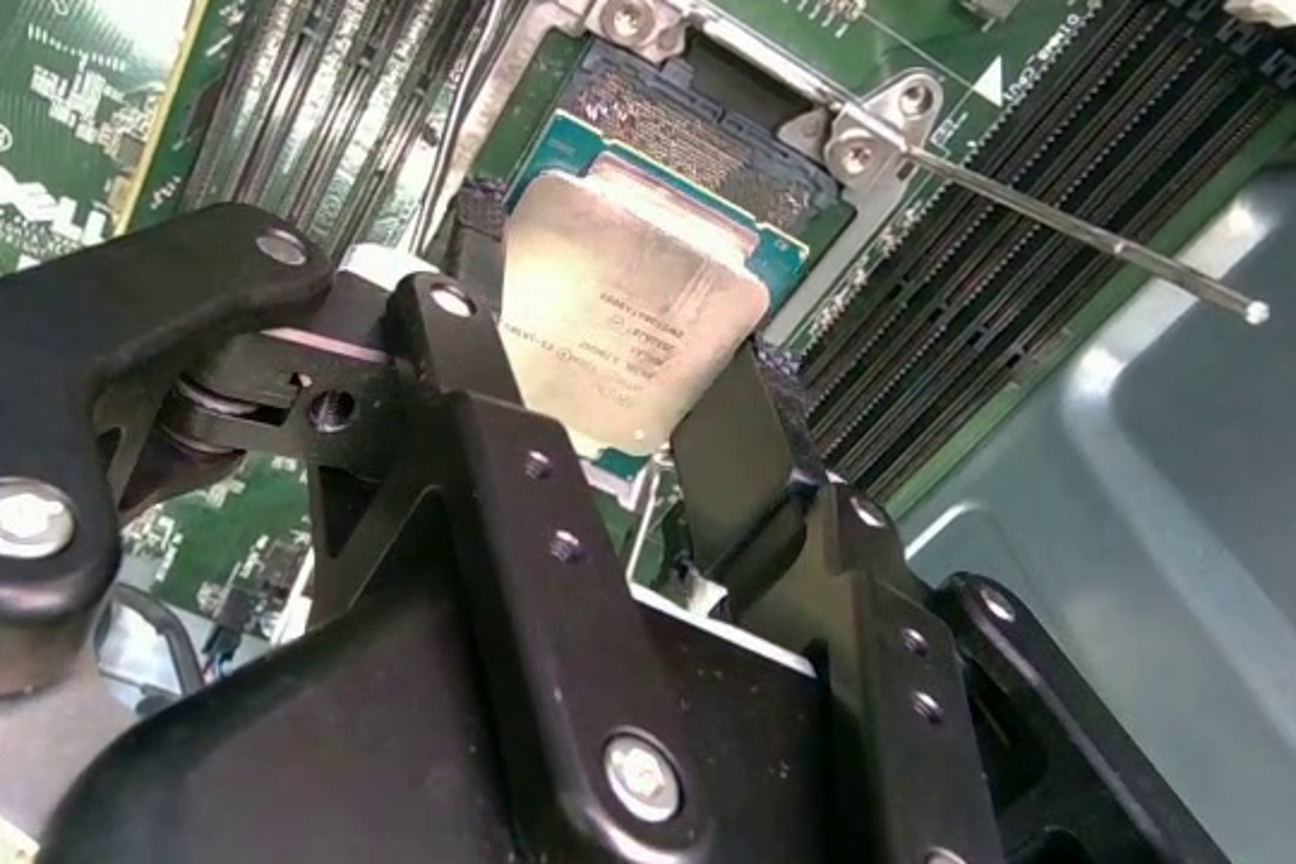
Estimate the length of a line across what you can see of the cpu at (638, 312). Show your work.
Physical span ≈ 4.2 cm
Edges: (505, 224), (721, 368)
Apparent span = √((721 − 505)² + (368 − 224)²) = 260 px
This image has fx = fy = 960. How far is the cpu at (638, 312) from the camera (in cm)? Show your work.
Depth = focal length × physical span / apparent span = 960 × 4.2 / 260 = 15.5 cm
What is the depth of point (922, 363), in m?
0.191
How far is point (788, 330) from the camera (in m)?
0.187
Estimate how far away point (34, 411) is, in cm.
6.9
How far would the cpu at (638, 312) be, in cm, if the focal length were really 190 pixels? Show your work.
Depth = focal length × physical span / apparent span = 190 × 4.2 / 260 = 3.1 cm
